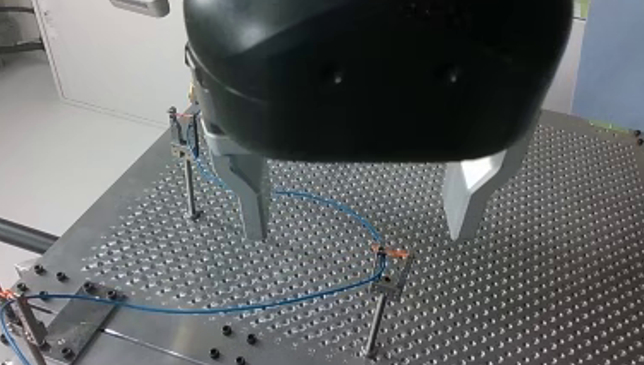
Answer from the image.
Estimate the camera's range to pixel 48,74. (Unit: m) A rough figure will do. Roughly 2.20 metres.
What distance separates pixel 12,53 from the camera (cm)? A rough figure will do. Roughly 226 centimetres.
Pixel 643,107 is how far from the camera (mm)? Roughly 1120 millimetres.
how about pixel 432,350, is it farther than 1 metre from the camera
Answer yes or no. No.
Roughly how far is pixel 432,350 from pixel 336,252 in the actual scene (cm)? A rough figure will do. Roughly 17 centimetres.
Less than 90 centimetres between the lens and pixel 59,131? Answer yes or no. No.
